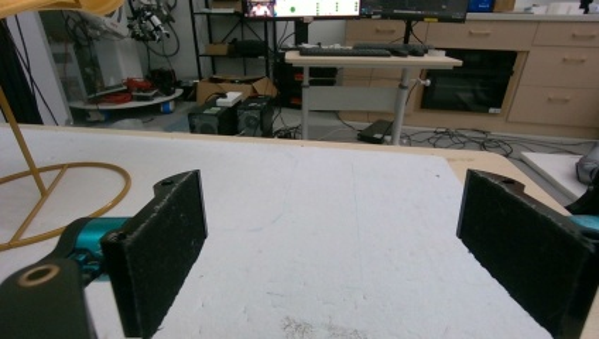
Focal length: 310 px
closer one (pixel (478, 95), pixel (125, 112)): pixel (478, 95)
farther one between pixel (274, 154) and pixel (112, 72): pixel (112, 72)
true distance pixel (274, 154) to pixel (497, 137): 2.60 meters
